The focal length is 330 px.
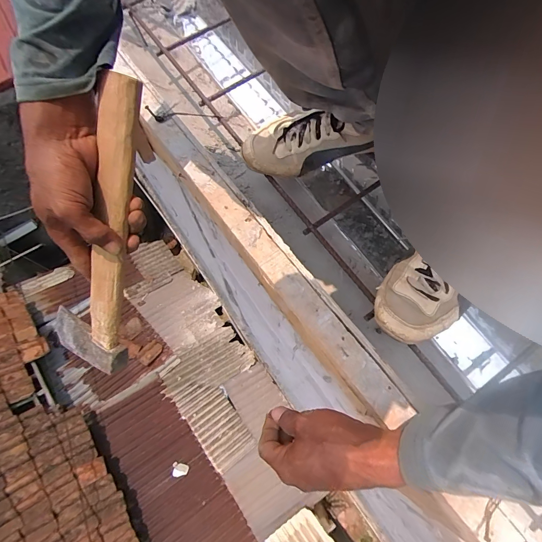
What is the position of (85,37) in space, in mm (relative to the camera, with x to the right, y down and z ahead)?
(-160, -202, 289)

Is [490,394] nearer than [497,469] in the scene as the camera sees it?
No

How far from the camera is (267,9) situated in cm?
26.6

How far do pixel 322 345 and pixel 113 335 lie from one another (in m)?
0.25

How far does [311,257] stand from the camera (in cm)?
52.8

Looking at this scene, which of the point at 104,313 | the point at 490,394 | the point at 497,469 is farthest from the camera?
the point at 104,313

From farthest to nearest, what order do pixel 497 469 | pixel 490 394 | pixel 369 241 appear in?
pixel 369 241 → pixel 490 394 → pixel 497 469

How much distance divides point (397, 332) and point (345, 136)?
10.66 inches

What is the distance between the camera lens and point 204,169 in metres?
0.45

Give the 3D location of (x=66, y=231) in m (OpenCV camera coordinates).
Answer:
(-0.204, -0.040, 0.334)

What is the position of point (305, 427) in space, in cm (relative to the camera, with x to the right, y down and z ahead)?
(3.2, 14.8, 31.7)

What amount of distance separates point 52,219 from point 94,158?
70 millimetres

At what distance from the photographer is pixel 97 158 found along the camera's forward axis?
1.057 feet

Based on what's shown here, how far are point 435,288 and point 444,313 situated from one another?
0.111 ft

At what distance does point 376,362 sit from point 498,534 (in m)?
0.18

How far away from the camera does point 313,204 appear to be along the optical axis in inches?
21.95

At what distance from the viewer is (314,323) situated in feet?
1.23

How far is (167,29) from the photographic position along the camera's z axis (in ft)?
2.34

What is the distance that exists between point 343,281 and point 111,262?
323 millimetres

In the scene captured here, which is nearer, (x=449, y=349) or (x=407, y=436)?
(x=407, y=436)

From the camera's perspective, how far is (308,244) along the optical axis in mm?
534

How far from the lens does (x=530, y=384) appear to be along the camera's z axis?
236mm

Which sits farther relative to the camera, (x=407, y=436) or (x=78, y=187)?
(x=78, y=187)
